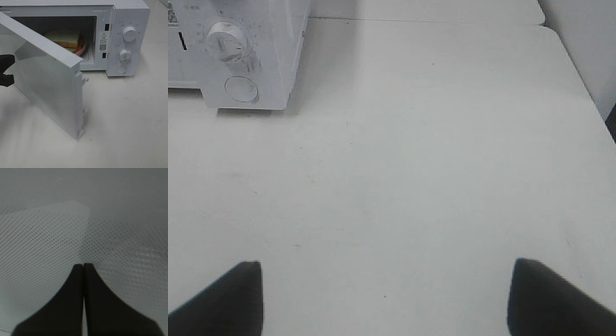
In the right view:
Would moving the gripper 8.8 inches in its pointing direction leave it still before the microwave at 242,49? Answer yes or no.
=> yes
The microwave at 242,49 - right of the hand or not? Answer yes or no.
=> no
